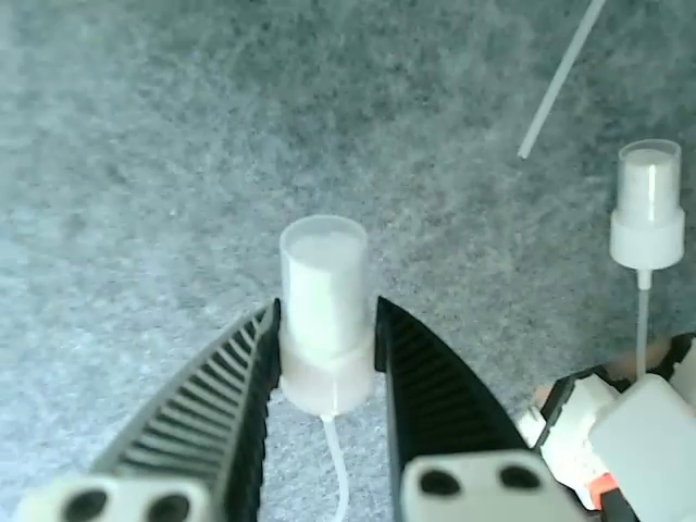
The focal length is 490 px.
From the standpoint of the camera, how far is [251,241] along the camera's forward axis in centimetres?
17.1

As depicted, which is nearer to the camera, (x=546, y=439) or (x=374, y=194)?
(x=374, y=194)

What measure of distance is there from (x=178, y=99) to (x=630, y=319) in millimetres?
206

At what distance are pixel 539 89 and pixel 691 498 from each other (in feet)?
0.509

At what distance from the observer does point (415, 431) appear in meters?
0.088

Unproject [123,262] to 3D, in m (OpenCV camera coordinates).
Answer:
(-0.073, 0.001, 0.167)

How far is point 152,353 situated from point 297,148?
0.096 meters

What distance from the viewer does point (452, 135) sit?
16.4 centimetres

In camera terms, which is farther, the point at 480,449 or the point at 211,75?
the point at 211,75

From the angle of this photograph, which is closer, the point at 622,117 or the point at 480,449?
the point at 480,449

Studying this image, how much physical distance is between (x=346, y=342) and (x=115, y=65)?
9.8cm

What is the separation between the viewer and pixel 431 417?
0.299ft

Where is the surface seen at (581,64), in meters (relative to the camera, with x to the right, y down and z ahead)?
(0.077, -0.061, 0.158)

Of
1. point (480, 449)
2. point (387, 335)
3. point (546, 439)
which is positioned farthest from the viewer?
point (546, 439)

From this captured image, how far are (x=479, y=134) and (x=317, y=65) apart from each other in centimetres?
5.9

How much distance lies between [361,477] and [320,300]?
0.543ft

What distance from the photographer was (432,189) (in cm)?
17.3

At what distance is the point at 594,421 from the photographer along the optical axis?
0.214 metres

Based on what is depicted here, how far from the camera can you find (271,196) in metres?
0.164

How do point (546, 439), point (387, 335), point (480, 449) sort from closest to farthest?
point (480, 449), point (387, 335), point (546, 439)

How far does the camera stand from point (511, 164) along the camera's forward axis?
0.566ft

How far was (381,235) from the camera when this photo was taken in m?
0.180

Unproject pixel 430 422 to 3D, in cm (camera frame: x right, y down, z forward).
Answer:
(1.6, 3.0, 9.0)
